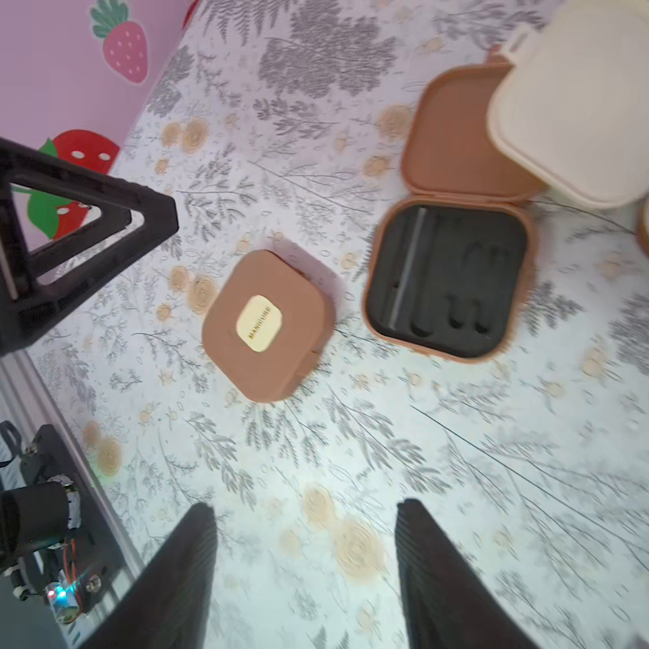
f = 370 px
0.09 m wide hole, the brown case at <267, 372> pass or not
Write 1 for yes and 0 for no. 0
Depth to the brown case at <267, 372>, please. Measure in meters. 0.306 m.
